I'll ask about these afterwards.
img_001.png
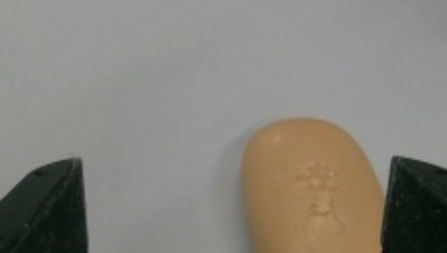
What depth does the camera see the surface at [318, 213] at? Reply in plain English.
The z-distance from the camera to the surface at [318, 213] is 0.168 metres.
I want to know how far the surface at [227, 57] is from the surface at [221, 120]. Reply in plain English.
The segment joining the surface at [227, 57] and the surface at [221, 120] has a length of 0.044 metres.
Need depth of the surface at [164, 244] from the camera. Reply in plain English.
In camera coordinates, the surface at [164, 244] has a depth of 0.183 metres.
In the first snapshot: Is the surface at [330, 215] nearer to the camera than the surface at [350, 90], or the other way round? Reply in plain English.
Looking at the surface at [350, 90] and the surface at [330, 215], what sits nearer the lens is the surface at [330, 215].
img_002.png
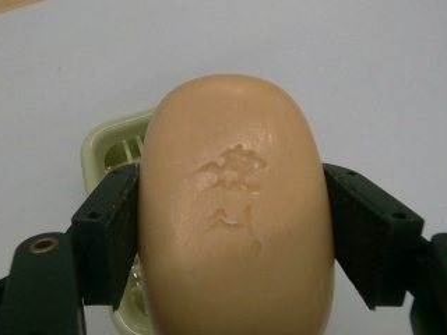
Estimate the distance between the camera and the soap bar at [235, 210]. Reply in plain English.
The soap bar at [235, 210] appears at a camera distance of 0.075 metres.
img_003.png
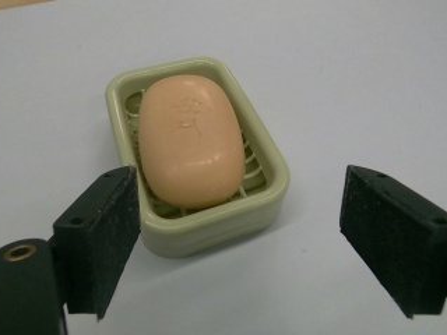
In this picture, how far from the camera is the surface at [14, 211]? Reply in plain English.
The surface at [14, 211] lies at roughly 0.171 metres from the camera.
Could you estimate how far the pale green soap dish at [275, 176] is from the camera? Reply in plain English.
The z-distance from the camera to the pale green soap dish at [275, 176] is 0.162 metres.
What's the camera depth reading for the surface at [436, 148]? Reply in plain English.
From the viewpoint of this photo, the surface at [436, 148] is 0.220 metres away.
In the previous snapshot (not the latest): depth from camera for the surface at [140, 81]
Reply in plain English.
The distance from the camera to the surface at [140, 81] is 0.228 metres.
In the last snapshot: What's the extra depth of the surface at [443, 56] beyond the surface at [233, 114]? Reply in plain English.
The additional distance from the camera to the surface at [443, 56], beyond the surface at [233, 114], is 0.102 metres.
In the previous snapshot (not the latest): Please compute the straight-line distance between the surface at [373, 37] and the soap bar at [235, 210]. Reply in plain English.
The segment joining the surface at [373, 37] and the soap bar at [235, 210] has a length of 0.242 metres.
